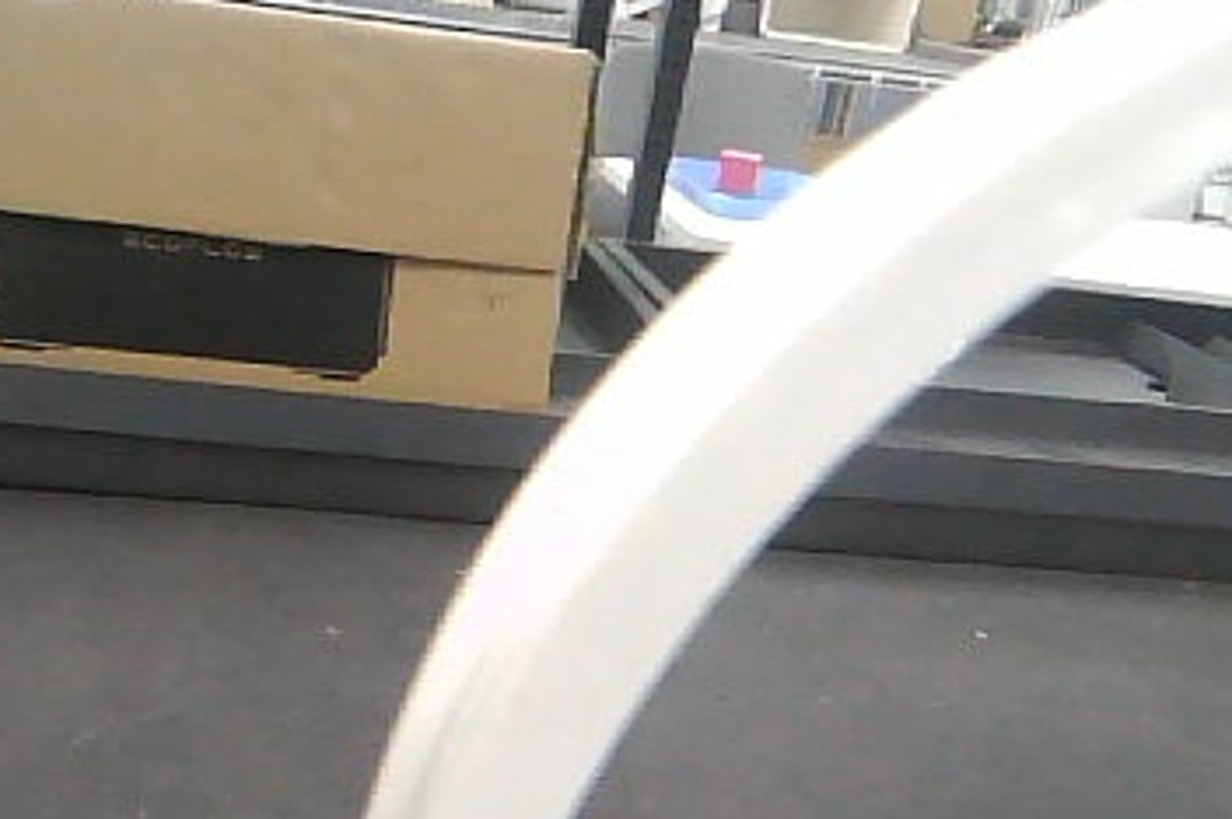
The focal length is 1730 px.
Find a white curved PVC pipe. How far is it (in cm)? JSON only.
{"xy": [939, 225], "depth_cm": 8.4}
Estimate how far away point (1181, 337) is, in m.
2.13
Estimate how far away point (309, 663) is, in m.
0.88
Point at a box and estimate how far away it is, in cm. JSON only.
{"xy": [85, 180], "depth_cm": 98.9}
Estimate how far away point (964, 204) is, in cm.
8.4
